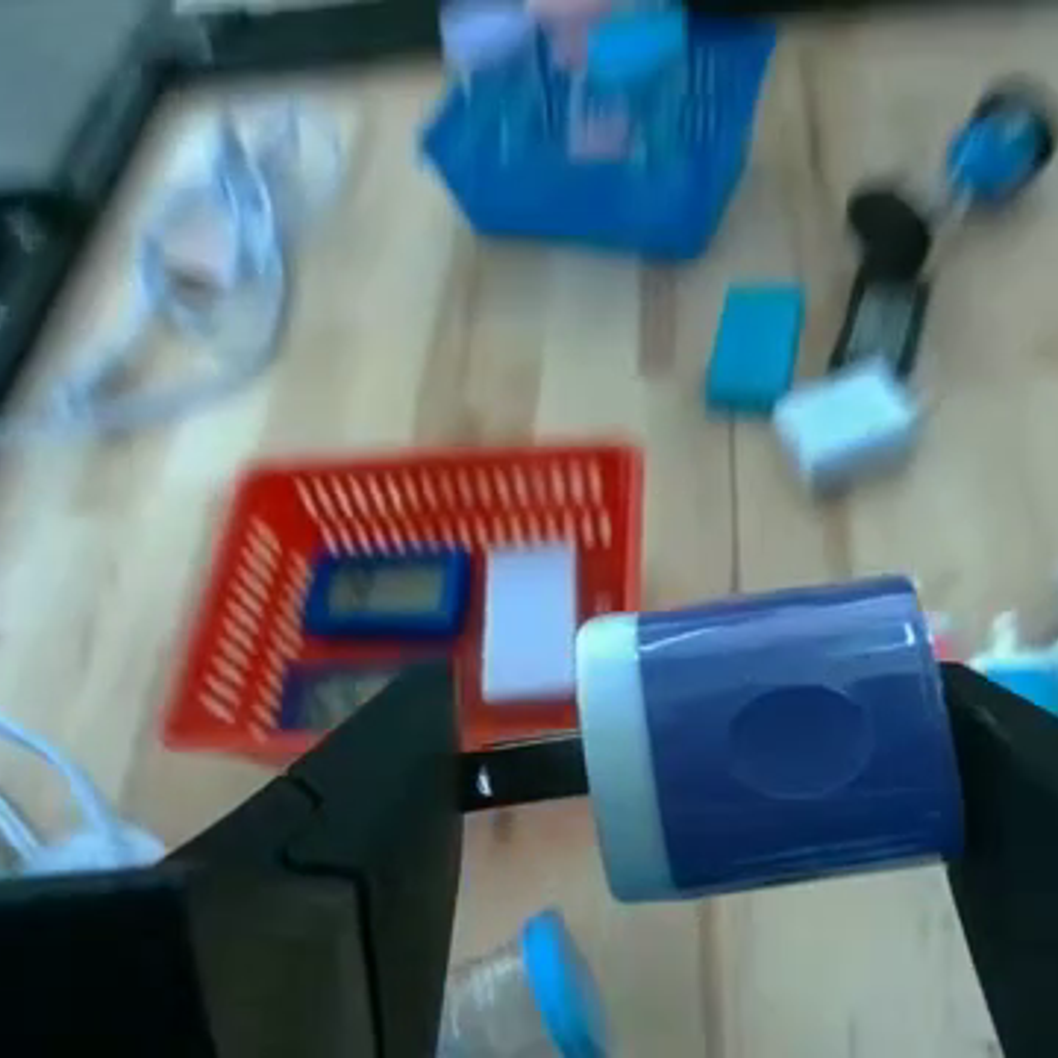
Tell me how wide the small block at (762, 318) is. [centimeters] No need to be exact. I'd estimate 3 centimeters.
